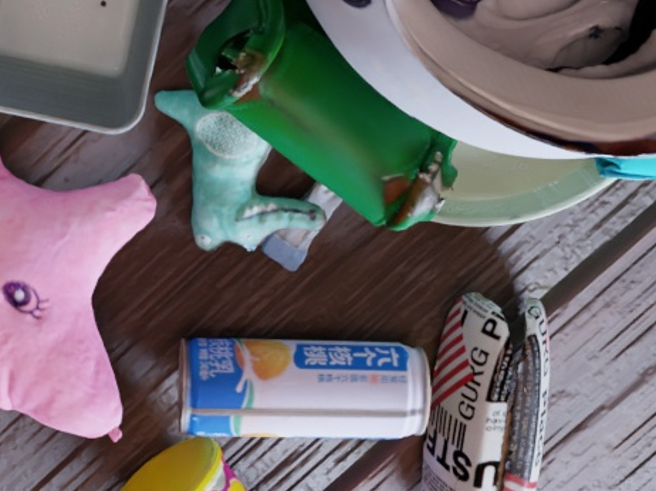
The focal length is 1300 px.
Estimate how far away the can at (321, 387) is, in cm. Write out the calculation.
Opposite edges: (178, 387), (431, 390)
Real size ≈ 13.9 cm
Size in the image = √((431 − 178)² + (390 − 387)²) = 253 px
Depth = focal length × real size ÷ size in the image = 1300 × 13.9 ÷ 253 = 71.4 cm
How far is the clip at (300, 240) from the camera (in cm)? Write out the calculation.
Opposite edges: (328, 189), (275, 262)
Real size ≈ 5.0 cm
Size in the image = √((328 − 275)² + (262 − 189)²) = 90 px
Depth = focal length × real size ÷ size in the image = 1300 × 5.0 ÷ 90 = 72.2 cm
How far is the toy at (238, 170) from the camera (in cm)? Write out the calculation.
Opposite edges: (192, 90), (237, 244)
Real size ≈ 8.6 cm
Size in the image = √((237 − 192)² + (244 − 90)²) = 160 px
Depth = focal length × real size ÷ size in the image = 1300 × 8.6 ÷ 160 = 69.9 cm
